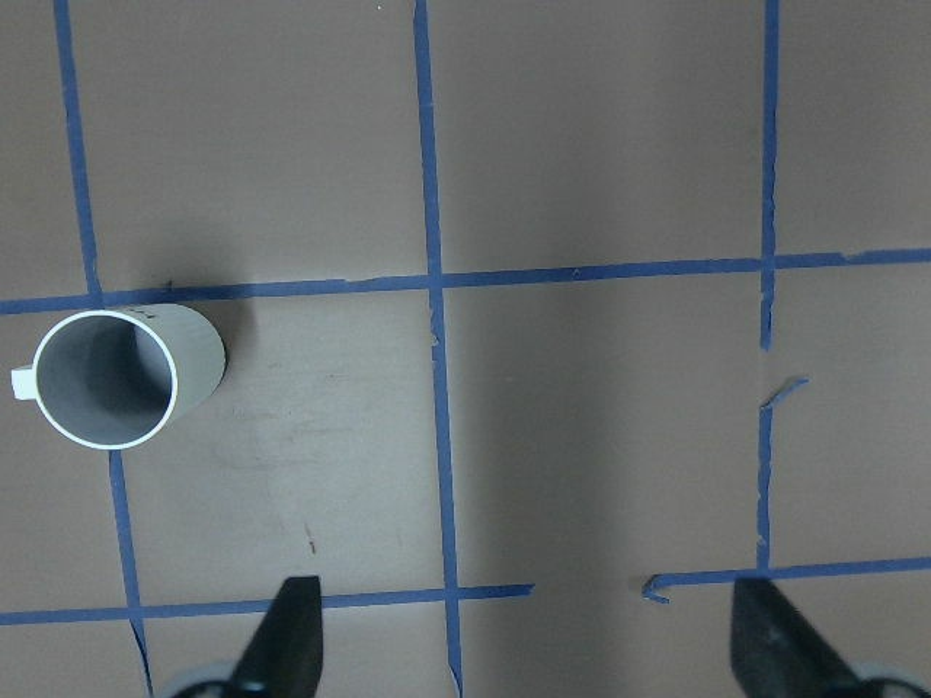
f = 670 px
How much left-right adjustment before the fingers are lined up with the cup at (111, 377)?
26.1 centimetres to the left.
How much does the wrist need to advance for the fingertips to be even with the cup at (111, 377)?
30.4 centimetres.
